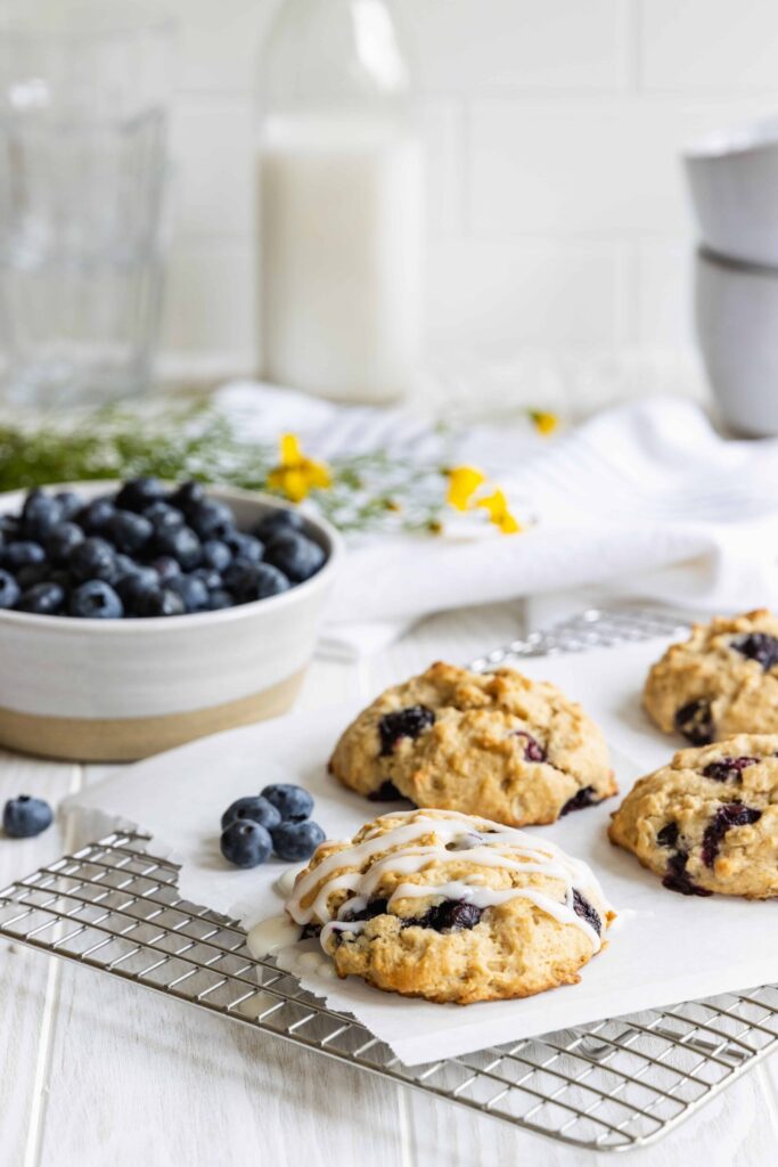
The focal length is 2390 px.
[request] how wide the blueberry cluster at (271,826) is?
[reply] 2.6 centimeters
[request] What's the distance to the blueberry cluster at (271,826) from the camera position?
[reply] 66.8 centimeters
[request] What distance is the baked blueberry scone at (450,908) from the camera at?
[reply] 60.3 centimeters
